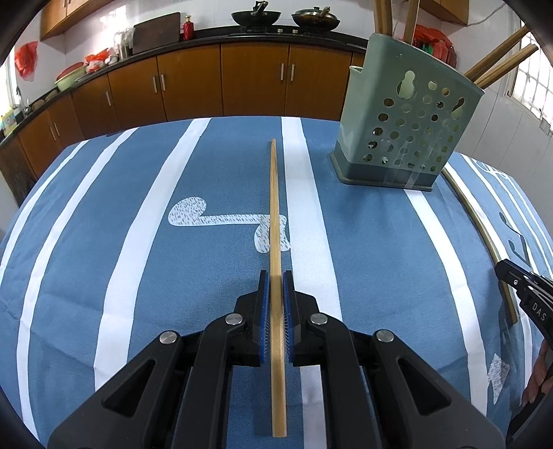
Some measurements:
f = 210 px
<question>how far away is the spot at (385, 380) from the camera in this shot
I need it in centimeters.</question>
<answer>around 4.3 cm</answer>
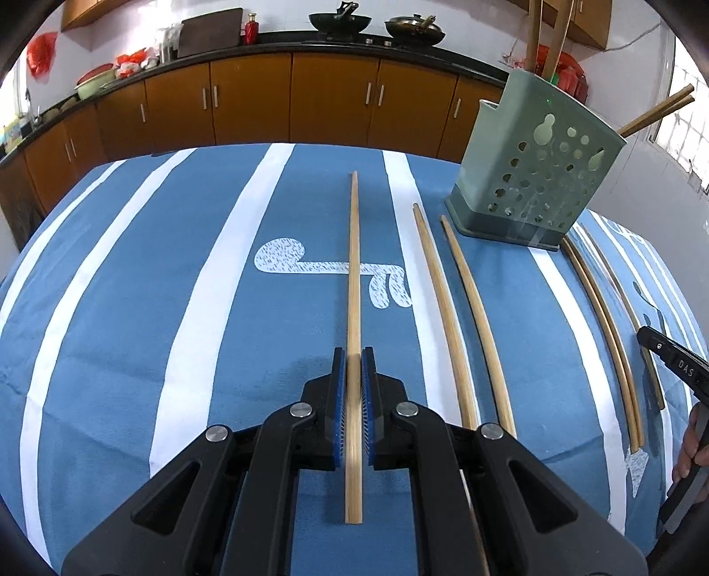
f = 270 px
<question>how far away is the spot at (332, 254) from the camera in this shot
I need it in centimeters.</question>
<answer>around 17.8 cm</answer>
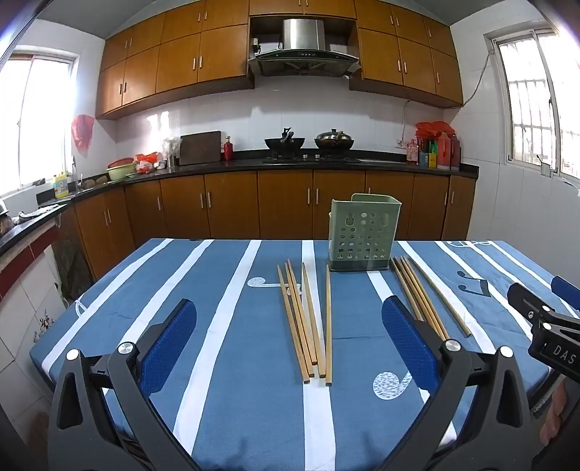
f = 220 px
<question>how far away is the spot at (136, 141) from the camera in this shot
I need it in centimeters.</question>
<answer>around 182.1 cm</answer>
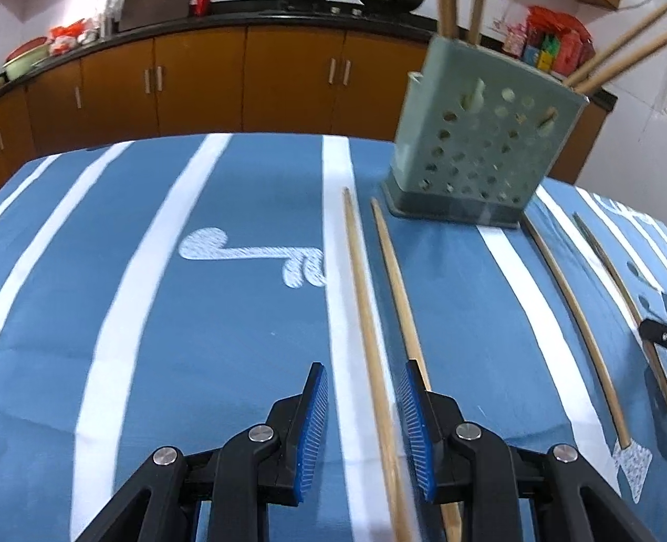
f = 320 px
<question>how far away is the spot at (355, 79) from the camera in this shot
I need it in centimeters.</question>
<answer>around 115.0 cm</answer>
